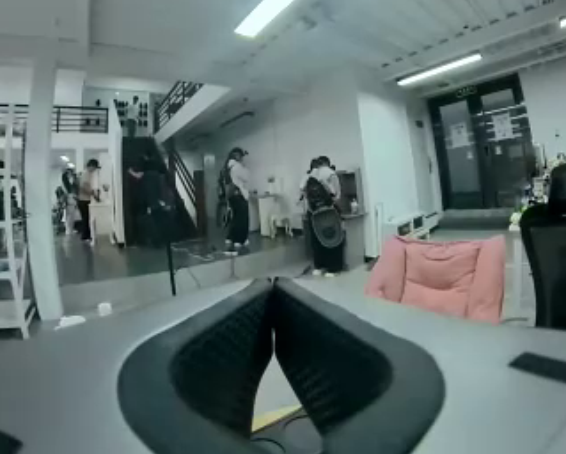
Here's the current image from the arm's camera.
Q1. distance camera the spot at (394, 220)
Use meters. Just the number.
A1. 3.809

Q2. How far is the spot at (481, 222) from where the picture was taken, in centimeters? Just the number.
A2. 467.9

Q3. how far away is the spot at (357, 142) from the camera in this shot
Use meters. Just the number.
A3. 3.572

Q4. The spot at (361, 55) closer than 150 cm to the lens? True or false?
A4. false

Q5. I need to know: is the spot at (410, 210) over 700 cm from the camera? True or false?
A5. false

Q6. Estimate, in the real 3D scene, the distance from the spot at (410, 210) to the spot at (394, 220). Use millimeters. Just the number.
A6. 823

